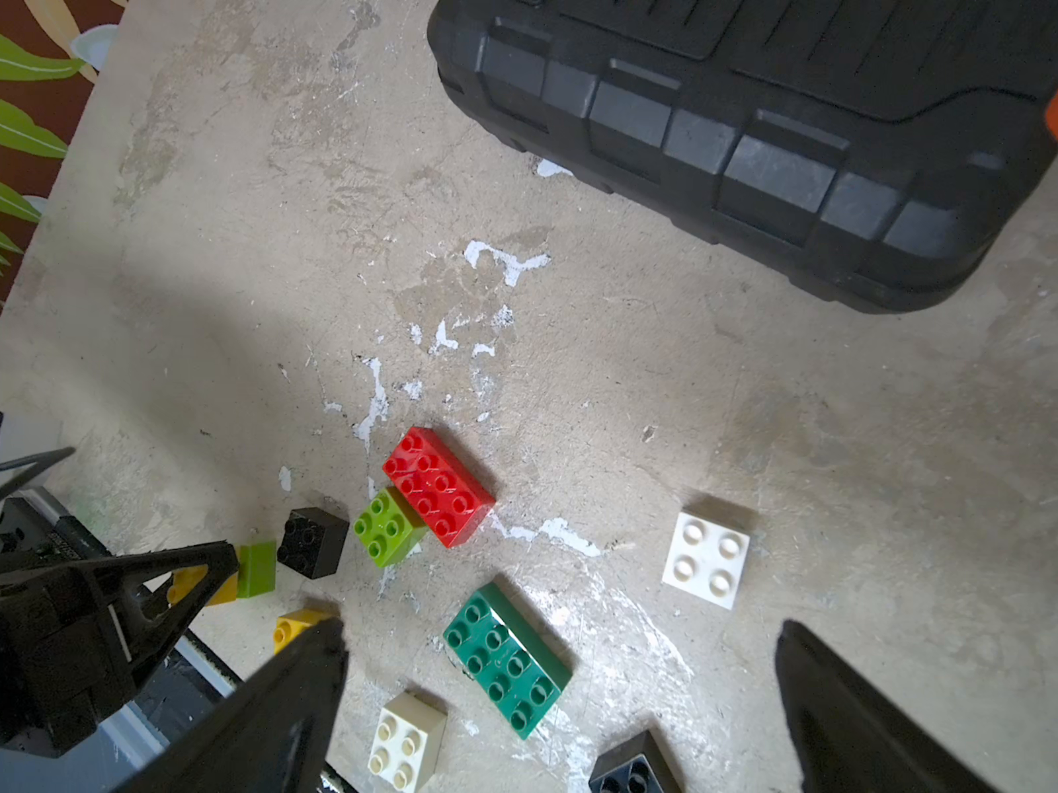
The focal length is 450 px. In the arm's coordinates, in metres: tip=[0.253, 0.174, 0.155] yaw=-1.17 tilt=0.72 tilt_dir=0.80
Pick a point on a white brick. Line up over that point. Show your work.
White brick: at (707, 560)
Spot straight below the gripper: (643, 555)
Gap right in the image: about 0.031 m
Gap up in the image: about 0.002 m
Image right, in the arm's axes = (cos(yaw), sin(yaw)) = (cos(-1.17), sin(-1.17)) = (0.390, -0.921)
Image up, in the arm's axes = (-sin(yaw), cos(yaw)) = (0.921, 0.390)
Move = gap right * image right + gap up * image up = 0.031 * (0.390, -0.921) + 0.002 * (0.921, 0.390) = (0.014, -0.028) m
Goal = tip + move = (0.253, 0.174) + (0.014, -0.028) = (0.267, 0.146) m
Distance to move = sqrt(0.014^2 + (-0.028)^2) = 0.031 m
Lined up before moving (within 0.02 m)? 0.031 >= 0.02, so no
